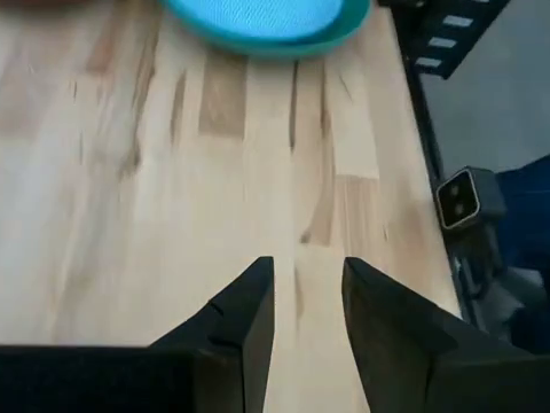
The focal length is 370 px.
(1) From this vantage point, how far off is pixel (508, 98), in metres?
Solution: I'd say 1.614m.
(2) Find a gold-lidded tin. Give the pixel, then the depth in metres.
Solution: I can't answer that: there isn't a gold-lidded tin in the photo.
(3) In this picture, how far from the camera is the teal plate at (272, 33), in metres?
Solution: It's about 0.399m away.
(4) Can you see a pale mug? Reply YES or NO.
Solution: NO
